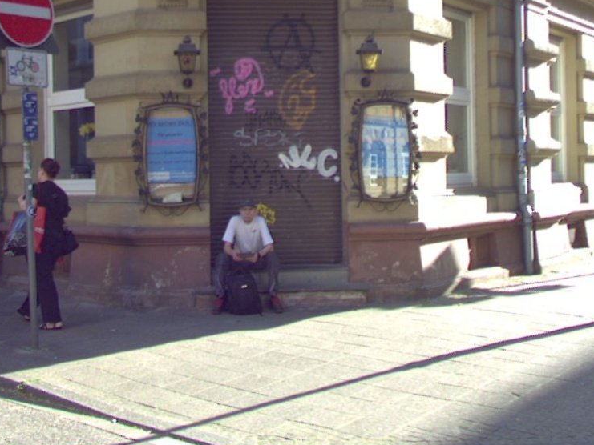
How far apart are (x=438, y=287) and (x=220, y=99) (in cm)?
312

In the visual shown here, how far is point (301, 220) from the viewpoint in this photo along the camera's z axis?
901 cm

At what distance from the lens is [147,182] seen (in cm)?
840

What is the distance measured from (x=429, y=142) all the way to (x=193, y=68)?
2.74 m

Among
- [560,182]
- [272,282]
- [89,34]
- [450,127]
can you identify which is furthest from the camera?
[560,182]

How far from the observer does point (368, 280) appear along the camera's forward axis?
8558mm

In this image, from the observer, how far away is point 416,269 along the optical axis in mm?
8800

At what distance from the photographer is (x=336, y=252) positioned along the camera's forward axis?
29.9 feet

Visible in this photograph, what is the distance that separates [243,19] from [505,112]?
3.98 meters

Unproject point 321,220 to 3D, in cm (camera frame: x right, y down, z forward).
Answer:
(27, -2, 911)

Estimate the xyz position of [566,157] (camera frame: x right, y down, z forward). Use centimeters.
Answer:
(430, -103, 1306)

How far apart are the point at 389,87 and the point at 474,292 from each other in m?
2.34

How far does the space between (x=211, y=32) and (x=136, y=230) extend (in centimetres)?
231

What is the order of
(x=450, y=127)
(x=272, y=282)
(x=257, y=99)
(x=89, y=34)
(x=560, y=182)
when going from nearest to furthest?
(x=272, y=282), (x=257, y=99), (x=450, y=127), (x=89, y=34), (x=560, y=182)

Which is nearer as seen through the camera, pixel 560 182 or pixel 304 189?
pixel 304 189

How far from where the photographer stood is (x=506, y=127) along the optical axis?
35.3 feet

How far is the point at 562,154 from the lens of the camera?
13053mm

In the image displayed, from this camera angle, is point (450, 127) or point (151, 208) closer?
point (151, 208)

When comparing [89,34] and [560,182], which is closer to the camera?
[89,34]

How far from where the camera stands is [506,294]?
8771mm

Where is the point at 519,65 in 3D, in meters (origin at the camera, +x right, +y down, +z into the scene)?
(3.00, -2.08, 10.93)

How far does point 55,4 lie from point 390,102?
375 cm

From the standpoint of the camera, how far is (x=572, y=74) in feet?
42.4
